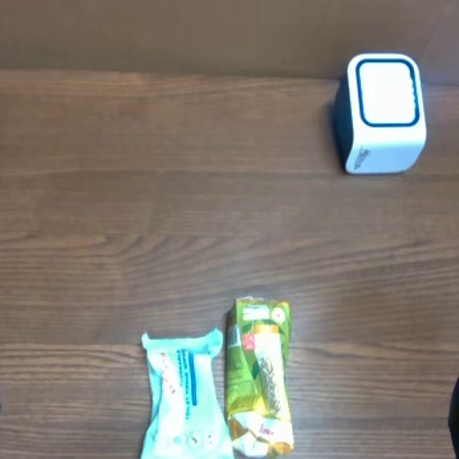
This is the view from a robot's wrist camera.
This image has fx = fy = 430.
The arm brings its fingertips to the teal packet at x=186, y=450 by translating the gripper 26 millimeters left, 250 millimeters down and 179 millimeters forward.
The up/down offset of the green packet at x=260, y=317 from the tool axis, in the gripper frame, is 168 millimeters down.
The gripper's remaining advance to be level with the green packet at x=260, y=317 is 256 millimeters.
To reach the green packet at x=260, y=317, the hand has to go right.
